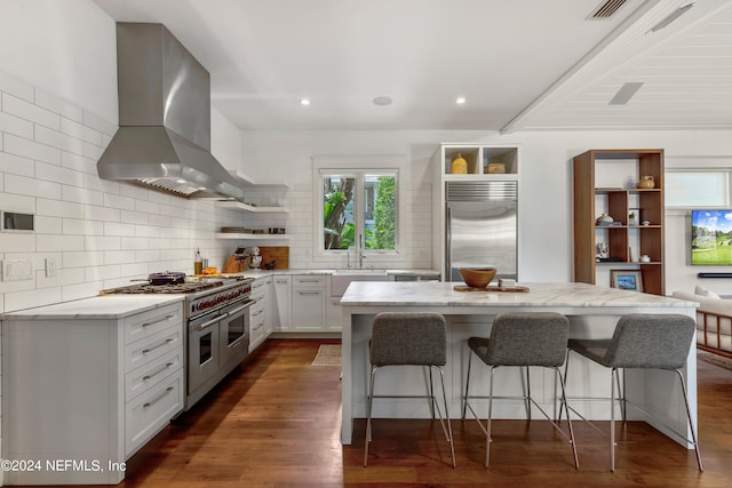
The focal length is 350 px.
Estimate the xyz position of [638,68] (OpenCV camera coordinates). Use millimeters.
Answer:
(2686, -1735, 3410)

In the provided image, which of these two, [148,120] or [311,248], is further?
[311,248]

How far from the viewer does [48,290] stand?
80.0 inches

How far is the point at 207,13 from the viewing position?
2500 millimetres

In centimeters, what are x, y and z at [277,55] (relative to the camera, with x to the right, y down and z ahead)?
(-79, -168, 309)

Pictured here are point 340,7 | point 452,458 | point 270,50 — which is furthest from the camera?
point 270,50

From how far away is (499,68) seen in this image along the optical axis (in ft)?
10.9

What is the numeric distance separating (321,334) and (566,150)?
436 centimetres

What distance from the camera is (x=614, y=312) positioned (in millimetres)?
2174

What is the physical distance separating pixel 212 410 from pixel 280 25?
3.05 metres

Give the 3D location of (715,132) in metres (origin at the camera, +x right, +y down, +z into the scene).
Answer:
(4.92, -1.58, 4.88)

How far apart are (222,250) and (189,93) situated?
212 cm

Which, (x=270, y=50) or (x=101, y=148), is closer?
(x=101, y=148)

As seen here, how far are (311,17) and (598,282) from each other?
4852mm

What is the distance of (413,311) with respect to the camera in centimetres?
224

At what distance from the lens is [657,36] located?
104 inches

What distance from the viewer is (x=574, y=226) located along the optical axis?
4.95 m

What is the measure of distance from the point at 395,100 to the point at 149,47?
2.45 m

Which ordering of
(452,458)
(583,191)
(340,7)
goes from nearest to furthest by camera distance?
(452,458) → (340,7) → (583,191)

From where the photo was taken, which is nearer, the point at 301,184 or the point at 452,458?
the point at 452,458

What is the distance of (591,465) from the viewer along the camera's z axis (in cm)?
204

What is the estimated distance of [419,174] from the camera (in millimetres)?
5207

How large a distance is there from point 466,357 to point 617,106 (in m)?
3.80
